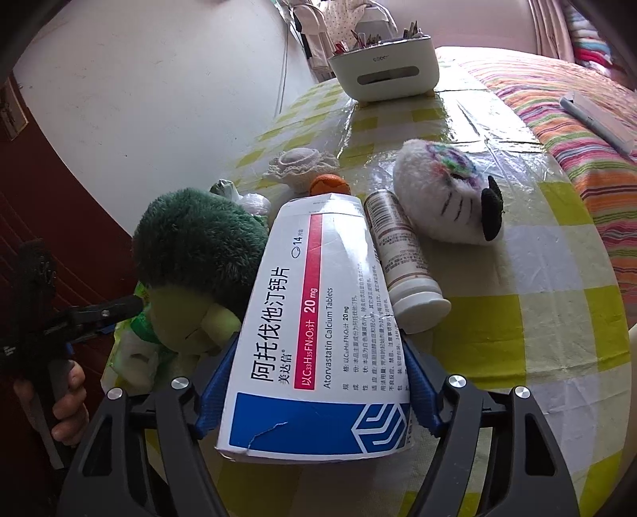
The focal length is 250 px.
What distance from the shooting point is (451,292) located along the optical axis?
12.7cm

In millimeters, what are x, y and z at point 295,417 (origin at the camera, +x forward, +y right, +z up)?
(73, -8, -50)

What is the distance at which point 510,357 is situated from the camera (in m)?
0.090

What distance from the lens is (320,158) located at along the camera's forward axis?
23.3cm

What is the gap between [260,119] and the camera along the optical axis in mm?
853

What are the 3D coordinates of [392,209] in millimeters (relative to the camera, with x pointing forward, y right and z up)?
(149, 47, 39)

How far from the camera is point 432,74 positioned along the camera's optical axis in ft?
0.912

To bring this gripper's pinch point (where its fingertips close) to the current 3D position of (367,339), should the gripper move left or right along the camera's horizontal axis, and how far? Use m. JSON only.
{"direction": "right", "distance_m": 0.019}

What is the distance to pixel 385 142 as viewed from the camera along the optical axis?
25.9cm

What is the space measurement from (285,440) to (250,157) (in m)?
0.465

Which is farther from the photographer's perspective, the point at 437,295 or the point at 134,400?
the point at 437,295

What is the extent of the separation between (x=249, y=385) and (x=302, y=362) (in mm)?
22

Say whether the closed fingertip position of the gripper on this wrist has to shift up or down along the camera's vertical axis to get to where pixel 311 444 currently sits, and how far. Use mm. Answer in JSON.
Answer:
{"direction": "down", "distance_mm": 21}

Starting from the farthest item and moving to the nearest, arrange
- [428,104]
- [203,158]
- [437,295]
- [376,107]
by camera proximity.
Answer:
[203,158] → [376,107] → [428,104] → [437,295]

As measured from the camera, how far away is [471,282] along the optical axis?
125 mm

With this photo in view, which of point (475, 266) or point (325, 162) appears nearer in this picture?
point (475, 266)

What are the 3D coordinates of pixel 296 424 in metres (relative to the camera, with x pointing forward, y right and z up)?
(0.071, -0.007, -0.052)

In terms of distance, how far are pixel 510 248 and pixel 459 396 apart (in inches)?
4.49

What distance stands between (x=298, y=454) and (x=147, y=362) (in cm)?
16.3

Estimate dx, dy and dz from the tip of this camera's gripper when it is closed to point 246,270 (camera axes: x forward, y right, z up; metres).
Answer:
(0.003, -0.041, 0.037)

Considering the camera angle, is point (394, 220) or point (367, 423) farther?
point (394, 220)

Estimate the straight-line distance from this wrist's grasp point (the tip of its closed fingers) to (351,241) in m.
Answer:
0.056

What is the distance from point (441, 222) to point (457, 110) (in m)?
0.289

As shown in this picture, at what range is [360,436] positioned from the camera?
0.229 ft

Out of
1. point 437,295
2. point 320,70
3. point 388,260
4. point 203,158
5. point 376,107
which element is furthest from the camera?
point 320,70

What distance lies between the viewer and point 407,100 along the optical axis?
33.6cm

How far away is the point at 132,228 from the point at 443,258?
2.095 ft
